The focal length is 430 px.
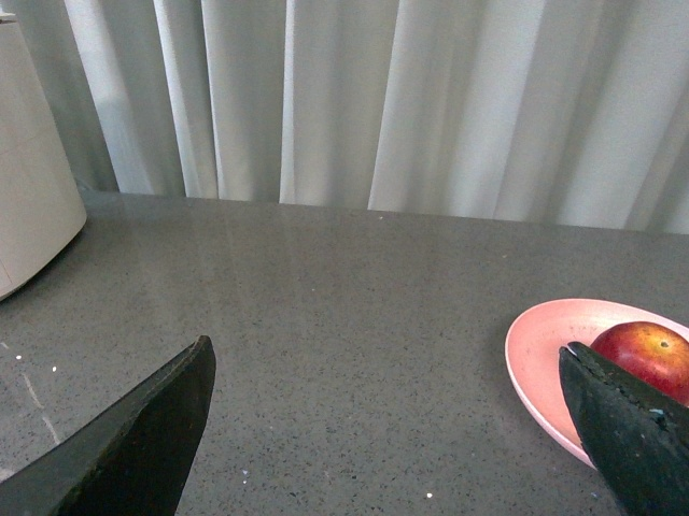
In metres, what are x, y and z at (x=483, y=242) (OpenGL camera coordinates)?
(0.211, 0.033, -0.646)

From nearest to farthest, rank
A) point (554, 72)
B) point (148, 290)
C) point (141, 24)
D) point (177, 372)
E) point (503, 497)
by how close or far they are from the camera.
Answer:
point (177, 372)
point (503, 497)
point (148, 290)
point (554, 72)
point (141, 24)

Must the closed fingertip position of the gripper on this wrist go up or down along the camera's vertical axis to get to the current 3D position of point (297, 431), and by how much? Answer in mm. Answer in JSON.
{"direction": "down", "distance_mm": 120}

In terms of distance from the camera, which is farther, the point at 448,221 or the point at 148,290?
the point at 448,221

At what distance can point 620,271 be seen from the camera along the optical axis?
0.576 metres

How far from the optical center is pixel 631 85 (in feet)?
1.907

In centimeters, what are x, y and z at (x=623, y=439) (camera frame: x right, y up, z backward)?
(5.2, -3.3, -7.9)

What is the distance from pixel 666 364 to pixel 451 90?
46.1cm

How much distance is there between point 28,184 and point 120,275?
5.93 inches

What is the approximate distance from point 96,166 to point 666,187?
983mm

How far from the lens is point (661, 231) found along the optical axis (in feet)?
2.292

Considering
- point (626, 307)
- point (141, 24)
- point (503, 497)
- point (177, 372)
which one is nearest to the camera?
point (177, 372)

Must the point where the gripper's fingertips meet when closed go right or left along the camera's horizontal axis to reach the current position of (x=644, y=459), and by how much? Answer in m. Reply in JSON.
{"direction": "right", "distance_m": 0.044}

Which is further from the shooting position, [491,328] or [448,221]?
[448,221]

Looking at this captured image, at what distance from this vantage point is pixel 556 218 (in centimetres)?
72.5

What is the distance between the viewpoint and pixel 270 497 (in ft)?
1.029

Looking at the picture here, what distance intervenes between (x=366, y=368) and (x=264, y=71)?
481mm

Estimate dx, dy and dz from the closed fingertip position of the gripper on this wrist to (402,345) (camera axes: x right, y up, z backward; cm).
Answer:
(5.2, -6.4, -35.0)

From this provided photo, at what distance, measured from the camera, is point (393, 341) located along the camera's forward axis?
0.459 metres

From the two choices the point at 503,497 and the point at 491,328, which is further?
the point at 491,328

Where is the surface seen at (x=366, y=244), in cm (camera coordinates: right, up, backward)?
(3.4, 3.0, -63.9)

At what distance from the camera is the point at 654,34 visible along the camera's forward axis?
1.793 feet

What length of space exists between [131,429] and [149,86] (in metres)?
0.749

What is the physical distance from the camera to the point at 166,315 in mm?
496

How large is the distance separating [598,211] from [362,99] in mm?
417

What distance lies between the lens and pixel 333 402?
1.273ft

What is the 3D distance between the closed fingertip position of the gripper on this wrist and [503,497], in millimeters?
283
